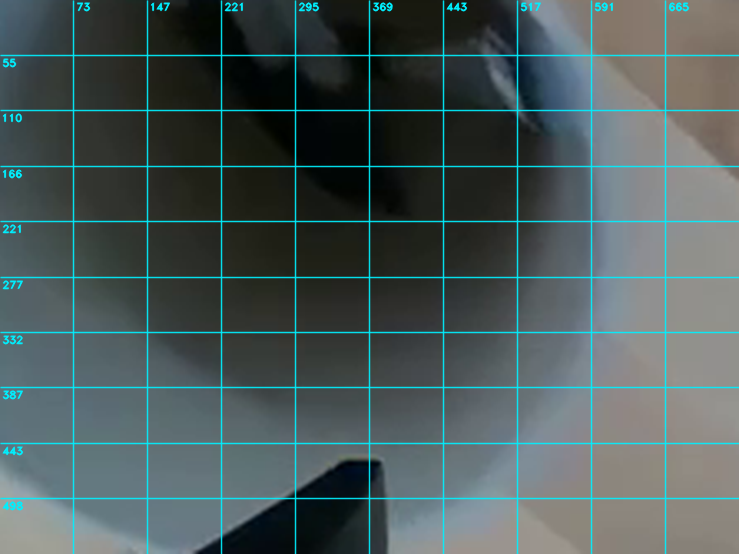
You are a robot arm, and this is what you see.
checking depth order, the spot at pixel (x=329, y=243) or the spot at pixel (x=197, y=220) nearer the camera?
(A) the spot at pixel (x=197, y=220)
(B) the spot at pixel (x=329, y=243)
(A) the spot at pixel (x=197, y=220)
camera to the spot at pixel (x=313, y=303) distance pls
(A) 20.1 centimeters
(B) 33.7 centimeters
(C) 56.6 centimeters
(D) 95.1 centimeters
(A) 20.1 centimeters
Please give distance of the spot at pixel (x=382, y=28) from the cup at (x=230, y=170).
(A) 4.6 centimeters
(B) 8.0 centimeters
(A) 4.6 centimeters
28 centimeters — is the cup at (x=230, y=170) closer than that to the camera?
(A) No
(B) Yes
(B) Yes
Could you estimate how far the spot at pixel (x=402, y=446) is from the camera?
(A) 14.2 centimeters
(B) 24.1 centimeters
(A) 14.2 centimeters
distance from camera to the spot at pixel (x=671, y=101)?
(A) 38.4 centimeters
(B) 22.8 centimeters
(B) 22.8 centimeters
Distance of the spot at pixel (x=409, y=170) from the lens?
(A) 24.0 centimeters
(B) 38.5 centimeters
(A) 24.0 centimeters
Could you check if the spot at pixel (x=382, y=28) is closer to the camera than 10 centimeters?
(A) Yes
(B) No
(B) No
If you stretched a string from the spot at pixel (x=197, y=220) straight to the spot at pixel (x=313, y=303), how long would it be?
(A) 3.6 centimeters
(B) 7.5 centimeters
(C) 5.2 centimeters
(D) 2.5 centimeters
(D) 2.5 centimeters
